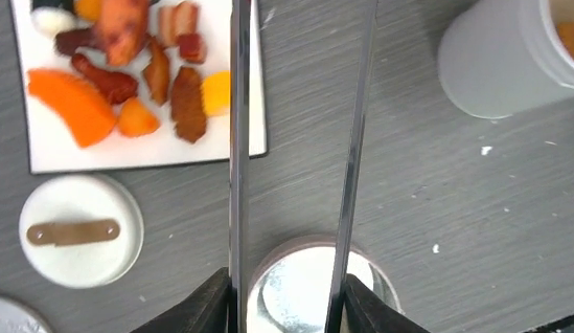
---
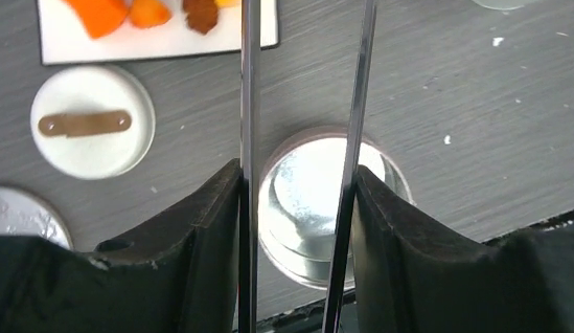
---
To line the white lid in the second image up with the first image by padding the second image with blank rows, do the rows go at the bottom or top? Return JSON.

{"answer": "top"}

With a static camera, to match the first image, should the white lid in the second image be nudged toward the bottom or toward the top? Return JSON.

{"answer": "toward the bottom"}

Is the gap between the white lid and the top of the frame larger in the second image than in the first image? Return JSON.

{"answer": "no"}

